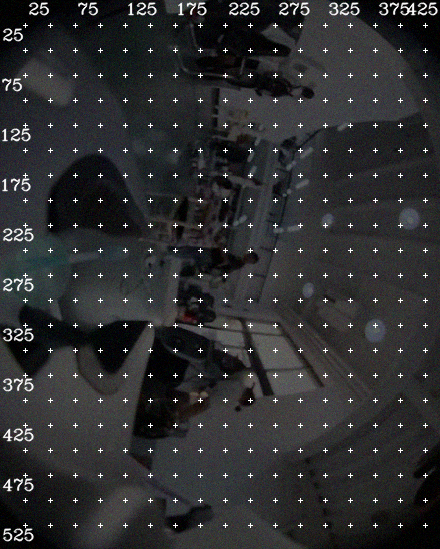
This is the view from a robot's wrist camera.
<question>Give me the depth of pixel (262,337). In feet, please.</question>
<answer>about 14.6 feet</answer>
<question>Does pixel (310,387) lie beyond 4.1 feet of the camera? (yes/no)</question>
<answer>yes</answer>
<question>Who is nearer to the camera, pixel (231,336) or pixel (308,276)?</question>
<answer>pixel (231,336)</answer>
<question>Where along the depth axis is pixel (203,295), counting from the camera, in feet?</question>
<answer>about 12.7 feet</answer>
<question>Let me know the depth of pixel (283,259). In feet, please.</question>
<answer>about 18.5 feet</answer>
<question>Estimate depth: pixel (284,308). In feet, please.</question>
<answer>about 18.5 feet</answer>
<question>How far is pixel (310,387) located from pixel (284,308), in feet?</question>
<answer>about 11.3 feet</answer>
